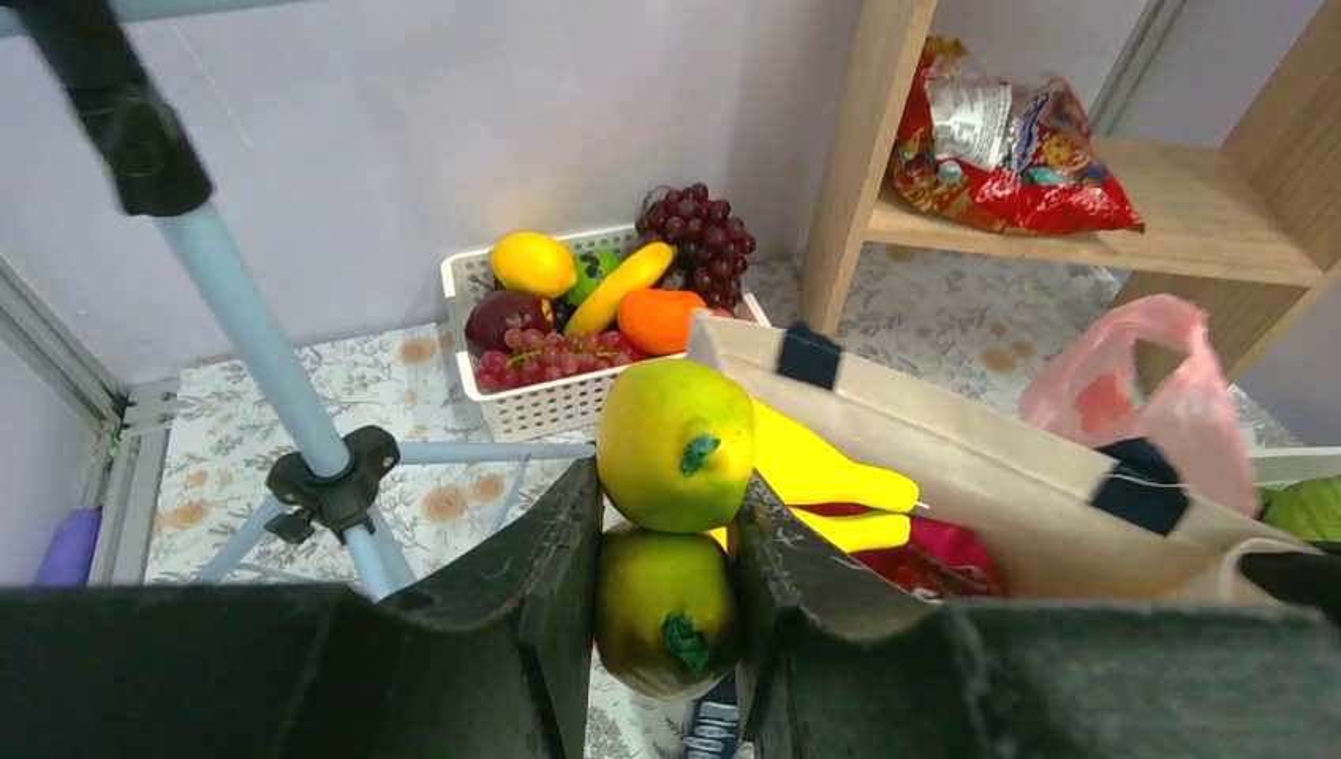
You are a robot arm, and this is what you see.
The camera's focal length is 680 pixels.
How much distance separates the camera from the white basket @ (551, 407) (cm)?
63.5 cm
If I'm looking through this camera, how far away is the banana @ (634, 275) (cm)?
67.0 cm
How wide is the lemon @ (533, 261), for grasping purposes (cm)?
8.3 cm
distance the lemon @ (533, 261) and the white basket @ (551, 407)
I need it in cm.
15.0 cm
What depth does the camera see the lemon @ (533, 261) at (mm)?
673 mm
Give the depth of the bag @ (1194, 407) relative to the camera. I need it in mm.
342 mm
